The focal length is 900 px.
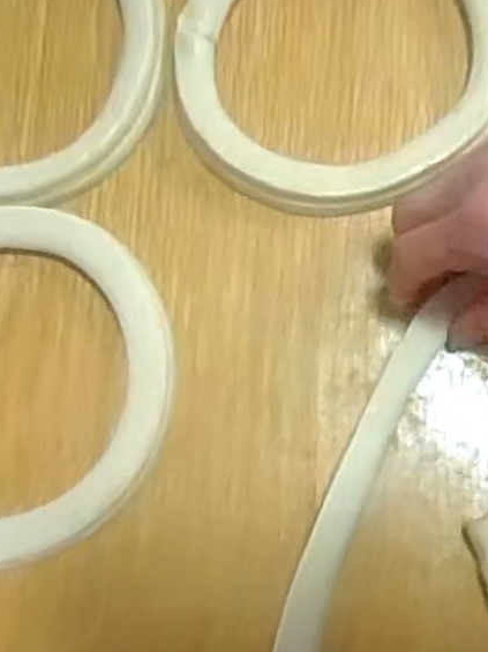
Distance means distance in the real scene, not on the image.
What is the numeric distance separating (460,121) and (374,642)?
23.9 cm

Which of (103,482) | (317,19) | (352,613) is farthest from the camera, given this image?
(317,19)

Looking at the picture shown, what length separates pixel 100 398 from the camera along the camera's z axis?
17.03 inches

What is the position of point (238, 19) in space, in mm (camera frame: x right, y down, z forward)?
(-3, -154, 469)

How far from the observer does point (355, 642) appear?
0.37 meters

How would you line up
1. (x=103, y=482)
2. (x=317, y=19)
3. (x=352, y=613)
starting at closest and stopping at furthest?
(x=352, y=613) < (x=103, y=482) < (x=317, y=19)

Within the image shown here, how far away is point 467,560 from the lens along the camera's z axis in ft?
1.27

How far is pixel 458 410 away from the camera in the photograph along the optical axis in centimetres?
40.8

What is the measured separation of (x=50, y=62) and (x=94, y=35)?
0.03 metres

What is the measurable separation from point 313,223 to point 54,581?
0.21 metres

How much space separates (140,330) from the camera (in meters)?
0.44

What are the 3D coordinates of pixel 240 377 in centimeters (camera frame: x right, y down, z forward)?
(-0.2, 2.5, 42.7)

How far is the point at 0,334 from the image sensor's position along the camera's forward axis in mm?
444

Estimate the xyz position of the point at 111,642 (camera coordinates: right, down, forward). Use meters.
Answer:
(-0.059, 0.140, 0.393)

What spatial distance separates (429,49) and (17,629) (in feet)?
1.10

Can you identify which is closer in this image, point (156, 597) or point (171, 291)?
point (156, 597)

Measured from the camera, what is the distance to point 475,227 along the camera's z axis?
34.5 cm

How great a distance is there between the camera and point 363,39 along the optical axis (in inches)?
17.95

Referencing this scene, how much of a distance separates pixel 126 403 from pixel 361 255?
0.434ft

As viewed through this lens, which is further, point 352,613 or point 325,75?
point 325,75

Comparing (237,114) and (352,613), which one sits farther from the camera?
(237,114)

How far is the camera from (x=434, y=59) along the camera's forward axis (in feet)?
1.47

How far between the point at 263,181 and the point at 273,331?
0.07 meters
